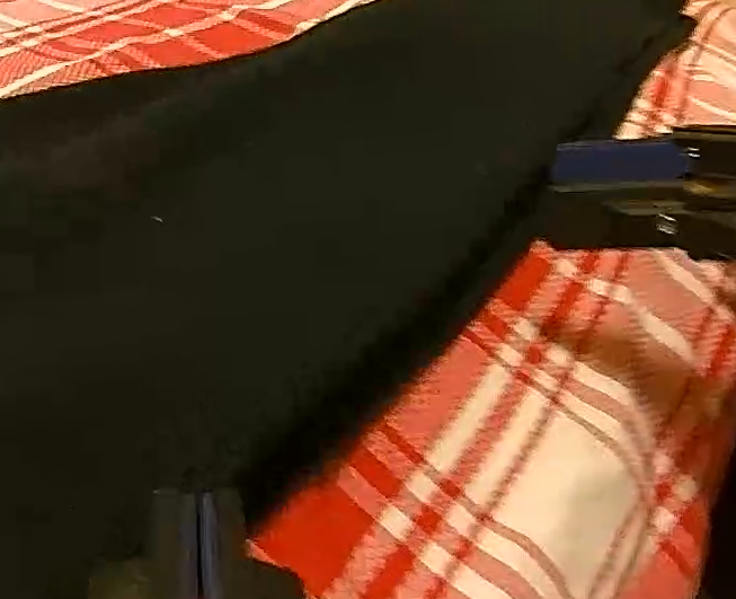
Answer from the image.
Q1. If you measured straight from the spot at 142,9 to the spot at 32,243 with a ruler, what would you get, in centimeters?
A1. around 21.5 centimeters

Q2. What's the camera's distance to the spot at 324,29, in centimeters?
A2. around 29.1 centimeters

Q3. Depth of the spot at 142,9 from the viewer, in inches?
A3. around 13.1 inches

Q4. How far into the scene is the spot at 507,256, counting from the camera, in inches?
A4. around 9.8 inches

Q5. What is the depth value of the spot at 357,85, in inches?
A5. around 10.6 inches

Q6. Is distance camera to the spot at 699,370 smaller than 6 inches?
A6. nope

